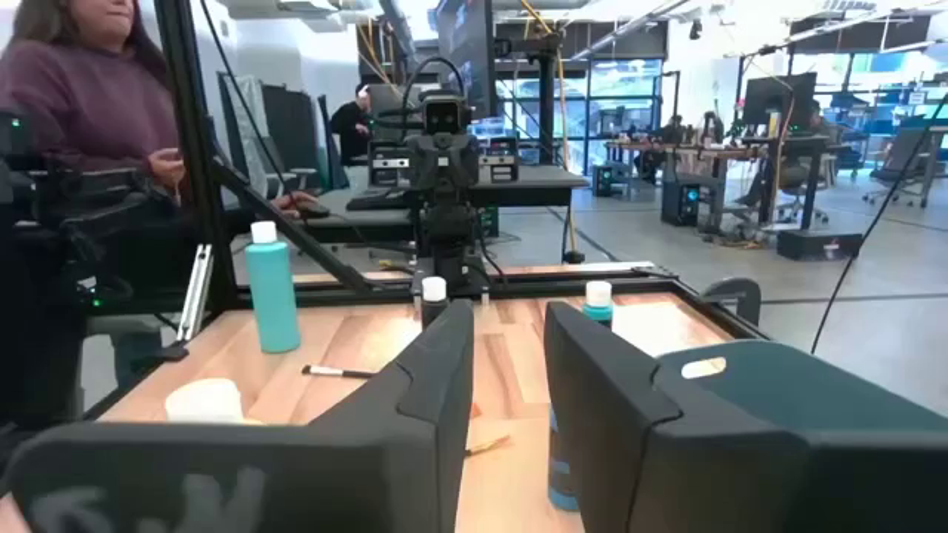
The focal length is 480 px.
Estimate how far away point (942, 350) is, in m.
2.323
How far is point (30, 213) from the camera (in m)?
0.683
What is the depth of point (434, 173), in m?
0.584
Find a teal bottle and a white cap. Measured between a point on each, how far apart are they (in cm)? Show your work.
Teal bottle: pixel (268, 252), depth ~ 56.1 cm
White cap: pixel (597, 287), depth ~ 52.1 cm
Gap in the image plane ~ 37.7 cm
Depth gap = 56.1 - 52.1 = 4.0 cm
Distance = sqrt(gap in the image plane**2 + depth gap**2) = sqrt(37.7**2 + 4.0**2) = 37.9 cm
